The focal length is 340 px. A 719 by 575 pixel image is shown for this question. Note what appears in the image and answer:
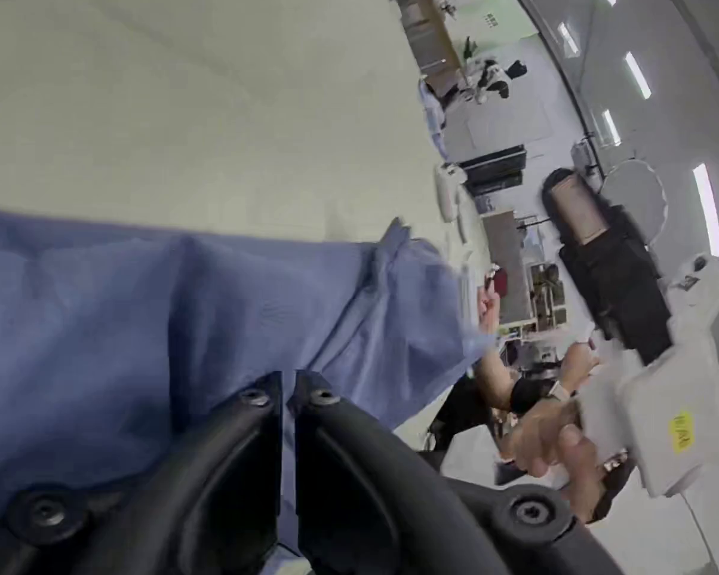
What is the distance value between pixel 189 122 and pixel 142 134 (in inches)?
1.00

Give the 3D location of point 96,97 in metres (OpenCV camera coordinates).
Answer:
(-0.083, -0.059, 0.073)

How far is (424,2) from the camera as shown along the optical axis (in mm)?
1314

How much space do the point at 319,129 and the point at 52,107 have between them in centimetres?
18.1

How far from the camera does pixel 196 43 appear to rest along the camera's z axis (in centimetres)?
11.4

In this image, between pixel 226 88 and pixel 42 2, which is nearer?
pixel 42 2

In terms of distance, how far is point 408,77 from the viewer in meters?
0.672

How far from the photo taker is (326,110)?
0.233 metres

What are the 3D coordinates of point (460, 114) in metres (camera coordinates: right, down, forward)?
(1.561, -2.388, 4.400)

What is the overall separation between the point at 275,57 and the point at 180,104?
102 millimetres

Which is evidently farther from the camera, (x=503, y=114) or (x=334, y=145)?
(x=503, y=114)

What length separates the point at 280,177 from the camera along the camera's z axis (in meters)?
0.168

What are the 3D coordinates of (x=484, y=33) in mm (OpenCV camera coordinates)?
(2018, -3442, 3778)

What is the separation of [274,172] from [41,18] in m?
0.130

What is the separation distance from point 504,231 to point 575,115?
2993 millimetres

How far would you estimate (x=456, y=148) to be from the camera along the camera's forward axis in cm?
456.0

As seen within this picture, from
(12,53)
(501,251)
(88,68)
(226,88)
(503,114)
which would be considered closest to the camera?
(12,53)

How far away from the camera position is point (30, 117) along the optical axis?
5.4cm

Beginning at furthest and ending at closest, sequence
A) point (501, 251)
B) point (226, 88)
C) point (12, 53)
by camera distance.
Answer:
1. point (501, 251)
2. point (226, 88)
3. point (12, 53)

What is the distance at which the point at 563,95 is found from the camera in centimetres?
434.8

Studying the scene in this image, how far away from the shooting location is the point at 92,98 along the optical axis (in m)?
0.072

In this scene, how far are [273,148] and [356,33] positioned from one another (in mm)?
331

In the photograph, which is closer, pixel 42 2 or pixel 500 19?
pixel 42 2
